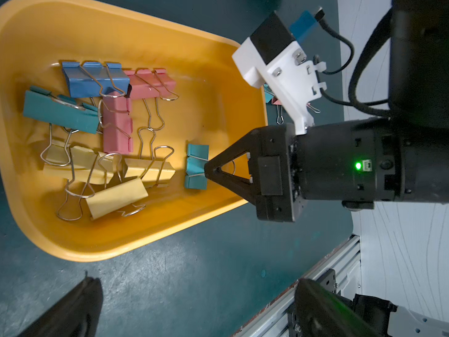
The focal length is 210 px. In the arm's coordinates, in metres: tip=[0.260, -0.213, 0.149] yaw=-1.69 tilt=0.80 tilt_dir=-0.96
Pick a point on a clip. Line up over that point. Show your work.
Clip: pixel (92, 79)
Spot straight below the gripper: (141, 250)
Error right in the picture ≈ -0.025 m
Error up in the picture ≈ 0.128 m
Picture right, in the arm's axes = (cos(yaw), sin(yaw)) = (cos(-1.69), sin(-1.69)) = (-0.119, -0.993)
Picture up, in the arm's axes = (-sin(yaw), cos(yaw)) = (0.993, -0.119)
Move = error right × picture right + error up × picture up = -0.025 × (-0.119, -0.993) + 0.128 × (0.993, -0.119) = (0.130, 0.010) m
Target = tip + move = (0.260, -0.213) + (0.130, 0.010) = (0.390, -0.203) m
Distance to move = √(0.130² + 0.010²) = 0.130 m
Lined up before the move (within 0.02 m)? 0.130 ≥ 0.02, so no
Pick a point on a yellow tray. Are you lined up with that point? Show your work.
Yellow tray: pixel (43, 29)
Spot straight below the gripper: (141, 250)
Error right in the picture ≈ -0.059 m
Error up in the picture ≈ 0.143 m
Picture right, in the arm's axes = (cos(yaw), sin(yaw)) = (cos(-1.69), sin(-1.69)) = (-0.119, -0.993)
Picture up, in the arm's axes = (-sin(yaw), cos(yaw)) = (0.993, -0.119)
Move = error right × picture right + error up × picture up = -0.059 × (-0.119, -0.993) + 0.143 × (0.993, -0.119) = (0.149, 0.042) m
Target = tip + move = (0.260, -0.213) + (0.149, 0.042) = (0.409, -0.171) m
Distance to move = √(0.149² + 0.042²) = 0.155 m
Lined up (within 0.02 m)? 0.155 ≥ 0.02, so no
